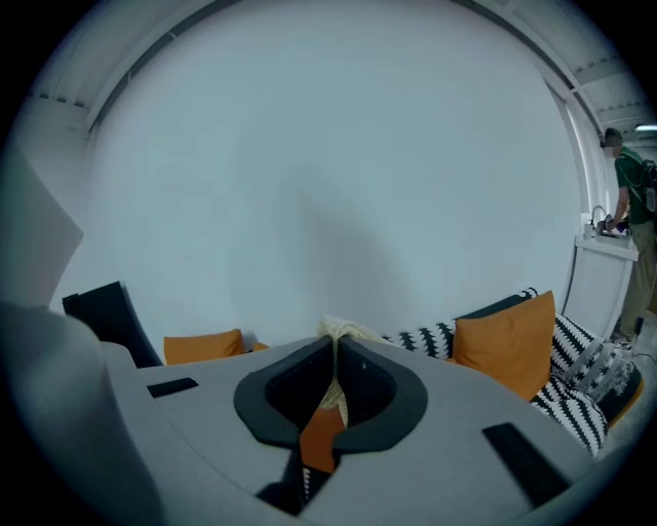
(1) Need depth of the spot at pixel (401, 147) from the camera. Answer in cm.
Solution: roughly 32.3 cm
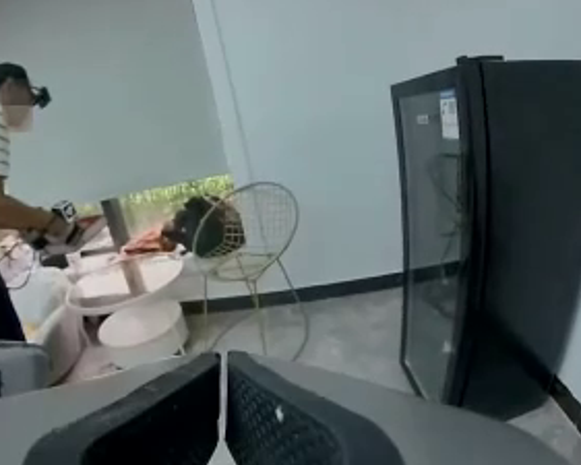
(2) Need depth of the spot at pixel (207, 116) from the camera. Answer in cm.
Solution: roughly 157.5 cm
